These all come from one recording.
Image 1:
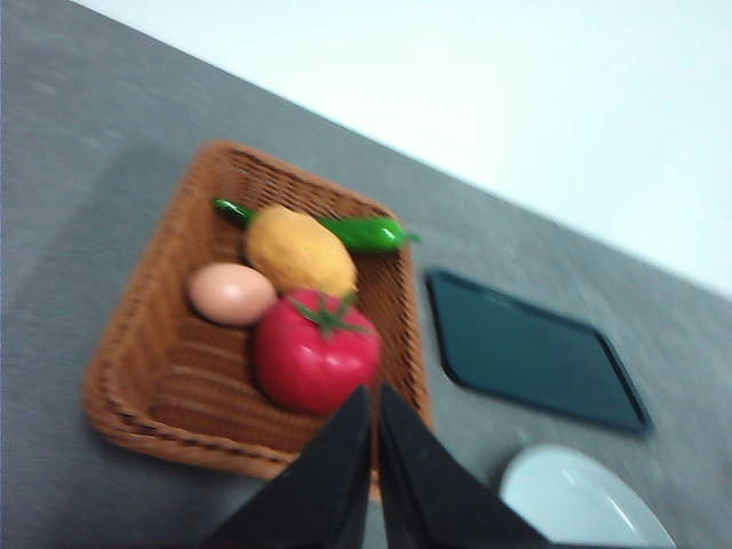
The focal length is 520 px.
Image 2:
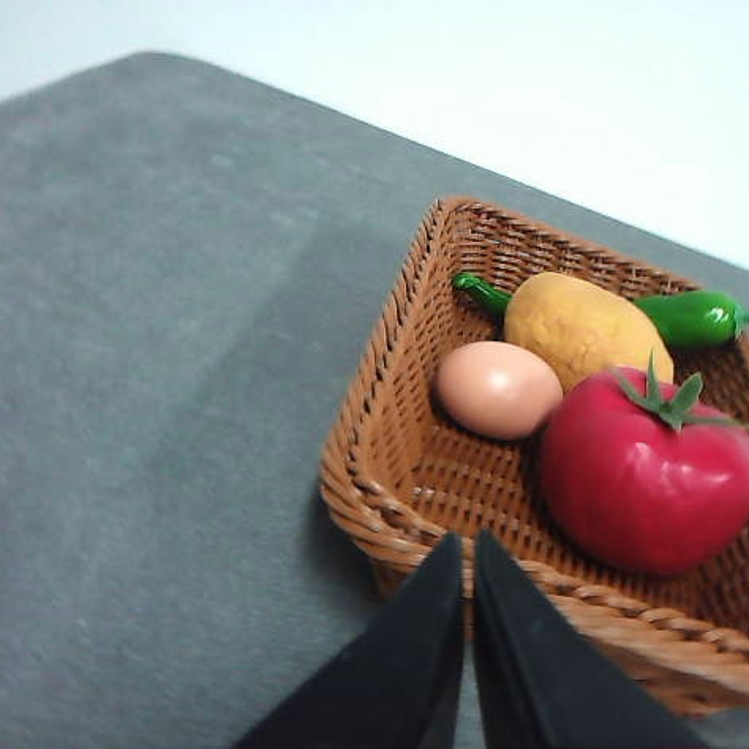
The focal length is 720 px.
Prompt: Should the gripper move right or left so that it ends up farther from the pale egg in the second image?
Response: left

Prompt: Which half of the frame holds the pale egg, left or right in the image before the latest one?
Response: left

